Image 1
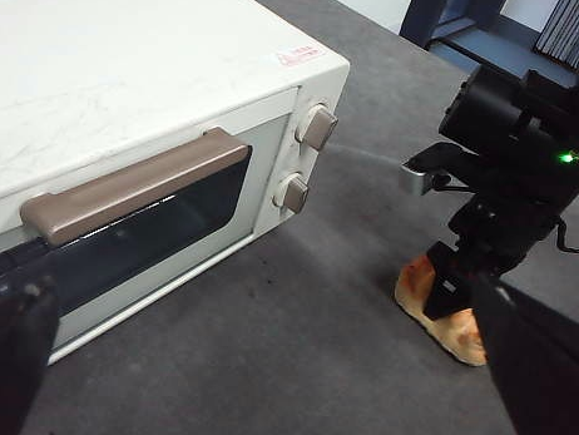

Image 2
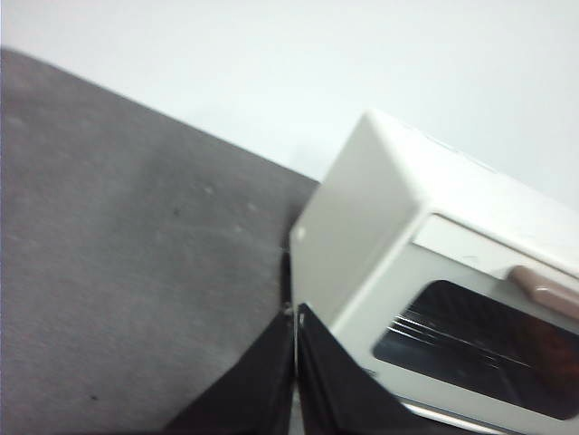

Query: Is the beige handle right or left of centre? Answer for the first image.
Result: Left.
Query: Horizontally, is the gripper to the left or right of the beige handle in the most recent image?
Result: Left.
